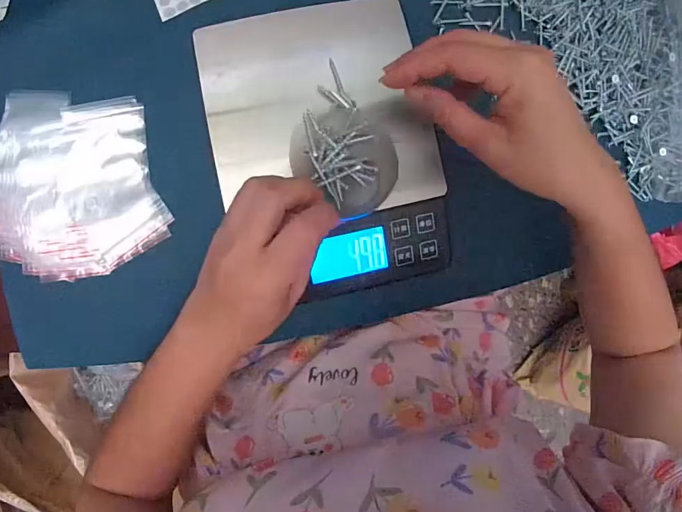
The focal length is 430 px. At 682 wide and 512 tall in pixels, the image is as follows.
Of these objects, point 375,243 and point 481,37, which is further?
point 375,243

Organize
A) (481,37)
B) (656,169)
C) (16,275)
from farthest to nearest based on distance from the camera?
1. (656,169)
2. (16,275)
3. (481,37)

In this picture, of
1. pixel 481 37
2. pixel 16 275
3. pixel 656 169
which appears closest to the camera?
pixel 481 37

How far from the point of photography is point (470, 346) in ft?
1.292

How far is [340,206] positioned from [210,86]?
0.124 metres

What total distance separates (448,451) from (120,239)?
28.6cm

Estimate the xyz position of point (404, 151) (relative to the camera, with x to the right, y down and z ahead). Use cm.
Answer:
(4.6, -7.4, 29.7)

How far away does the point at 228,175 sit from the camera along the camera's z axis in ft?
0.924

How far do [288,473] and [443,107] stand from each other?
235 millimetres

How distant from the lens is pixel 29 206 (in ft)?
0.940

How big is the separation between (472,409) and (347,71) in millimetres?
288

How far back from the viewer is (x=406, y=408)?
1.073ft

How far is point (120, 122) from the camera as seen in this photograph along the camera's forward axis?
294 millimetres

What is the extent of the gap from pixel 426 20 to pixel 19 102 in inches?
14.34

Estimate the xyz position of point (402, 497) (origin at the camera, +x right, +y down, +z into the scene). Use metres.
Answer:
(0.039, 0.147, 0.227)

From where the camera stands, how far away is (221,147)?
0.278 meters

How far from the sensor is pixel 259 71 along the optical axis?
0.275 m

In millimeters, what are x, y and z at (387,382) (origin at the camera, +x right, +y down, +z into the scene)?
(40, 107, 349)

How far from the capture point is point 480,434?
0.887 feet

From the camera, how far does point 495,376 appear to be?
0.419 m

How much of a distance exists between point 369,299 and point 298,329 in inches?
2.53
